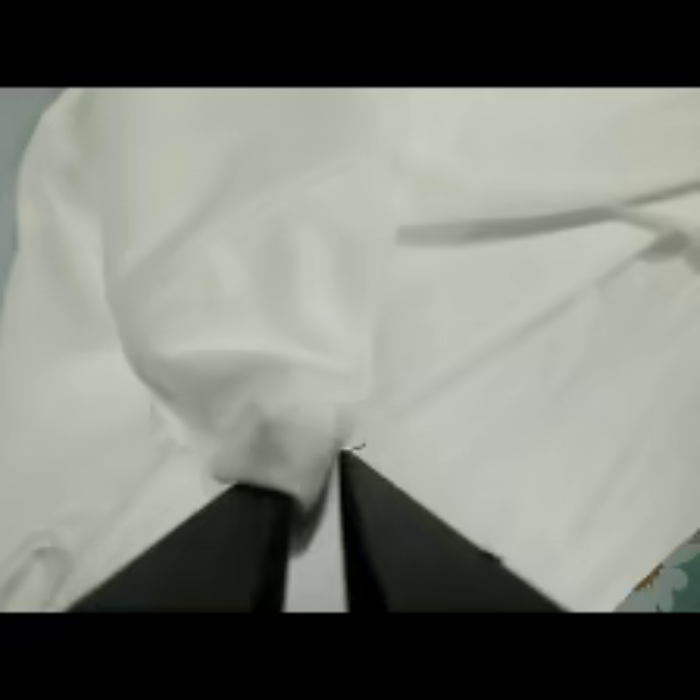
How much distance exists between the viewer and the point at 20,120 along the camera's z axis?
205 mm

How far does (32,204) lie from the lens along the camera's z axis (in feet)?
0.701

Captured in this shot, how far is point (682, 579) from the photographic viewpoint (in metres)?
0.495
